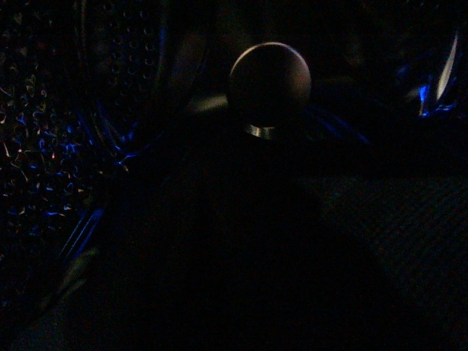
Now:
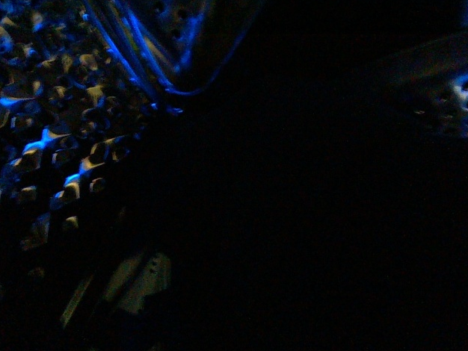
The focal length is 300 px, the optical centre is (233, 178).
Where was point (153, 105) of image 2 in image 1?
[102, 158]
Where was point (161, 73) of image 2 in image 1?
[113, 141]
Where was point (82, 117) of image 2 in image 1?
[60, 164]
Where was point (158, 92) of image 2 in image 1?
[106, 150]
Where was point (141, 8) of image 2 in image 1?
[106, 100]
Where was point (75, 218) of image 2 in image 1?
[53, 226]
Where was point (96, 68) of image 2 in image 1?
[70, 132]
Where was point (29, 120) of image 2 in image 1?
[34, 164]
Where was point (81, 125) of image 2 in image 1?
[59, 169]
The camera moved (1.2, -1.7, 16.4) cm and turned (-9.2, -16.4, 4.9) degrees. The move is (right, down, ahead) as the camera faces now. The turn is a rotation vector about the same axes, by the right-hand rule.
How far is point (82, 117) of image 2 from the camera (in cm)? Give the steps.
Same point in image 1: (60, 164)
Lens distortion: small
Without the rotation = (60, 164) rotated by (9.2, 16.4, -4.9) degrees = (156, 129)
Shift in x = 156 − 82 = 74 px
Pixels from centre = 156 − 233 = -77 px
Depth = (focal length × move right − pixels from centre × move ahead) / shift = (300 × 1.2 − (-77) × 16.4) / 74 = (360 − (-1262.8)) / 74 = 1622.8 / 74 = 21.9 cm
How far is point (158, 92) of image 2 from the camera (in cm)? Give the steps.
Same point in image 1: (106, 150)
Lens distortion: small
Without the rotation = (106, 150) rotated by (9.2, 16.4, -4.9) degrees = (193, 111)
Shift in x = 193 − 158 = 35 px
Pixels from centre = 193 − 233 = -40 px
Depth = (focal length × move right − pixels from centre × move ahead) / shift = (300 × 1.2 − (-40) × 16.4) / 35 = (360 − (-656)) / 35 = 1016 / 35 = 29.0 cm
